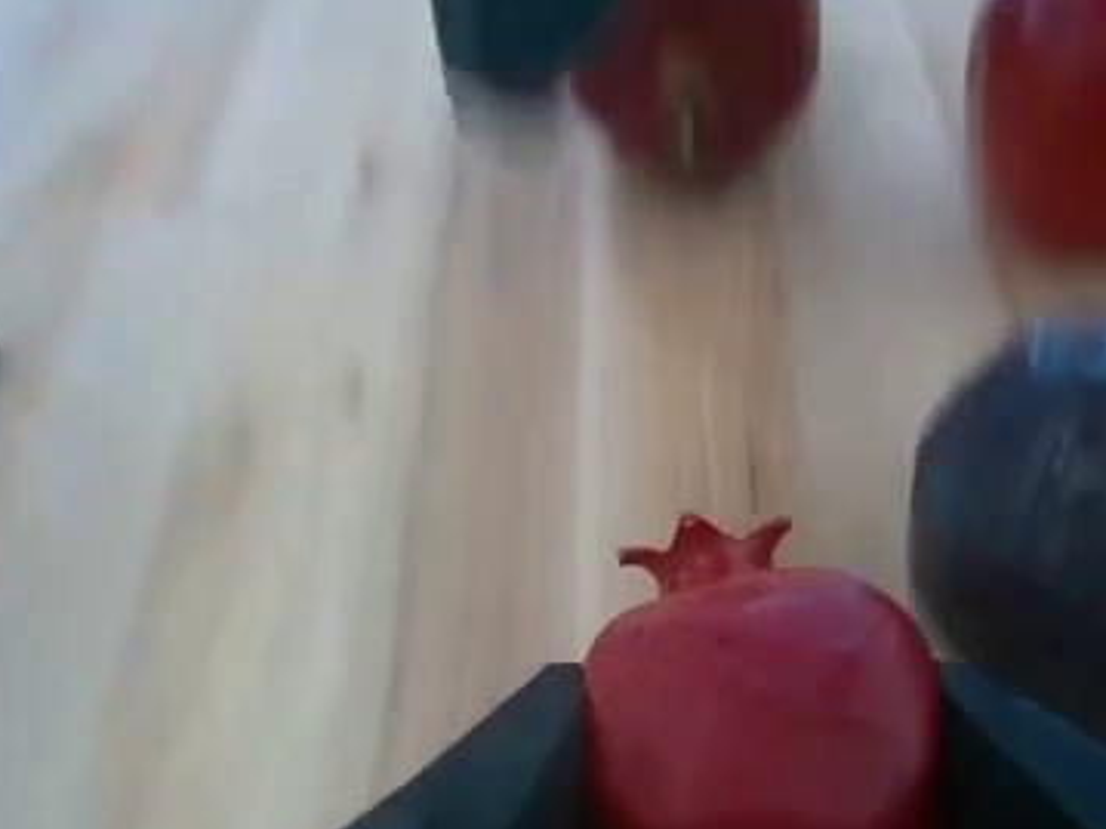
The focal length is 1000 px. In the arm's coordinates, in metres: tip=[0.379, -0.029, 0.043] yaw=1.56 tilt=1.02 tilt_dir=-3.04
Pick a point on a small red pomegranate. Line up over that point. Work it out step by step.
Small red pomegranate: pixel (762, 781)
Spot straight below the gripper: (767, 712)
Gap right in the image ≈ 0.000 m
Gap up in the image ≈ -0.015 m
Image right, in the arm's axes = (cos(yaw), sin(yaw)) = (cos(1.56), sin(1.56)) = (0.011, 1.000)
Image up, in the arm's axes = (-sin(yaw), cos(yaw)) = (-1.000, 0.011)
Move = gap right × image right + gap up × image up = 0.000 × (0.011, 1.000) + (-0.015) × (-1.000, 0.011) = (0.015, 0.000) m
Target = tip + move = (0.379, -0.029) + (0.015, 0.000) = (0.394, -0.029) m
Length of the move = √(0.015² + 0.000²) = 0.015 m
Lined up before moving (within 0.02 m)? 0.015 < 0.02, so yes
